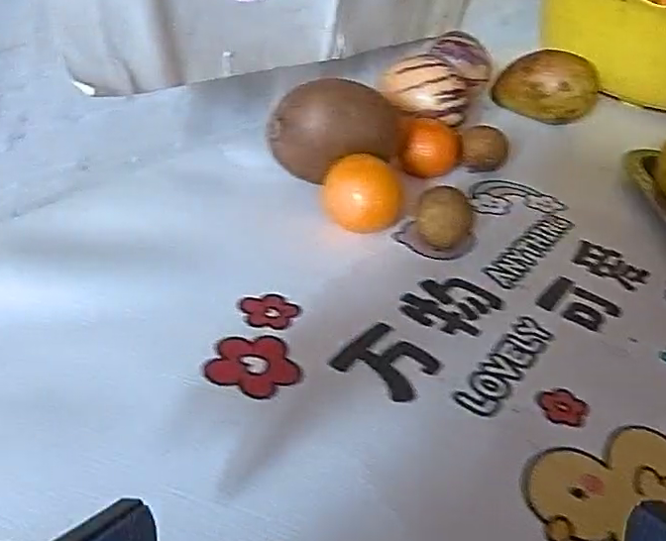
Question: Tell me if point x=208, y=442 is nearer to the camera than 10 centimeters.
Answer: no

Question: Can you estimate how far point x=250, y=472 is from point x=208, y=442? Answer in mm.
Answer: 16 millimeters

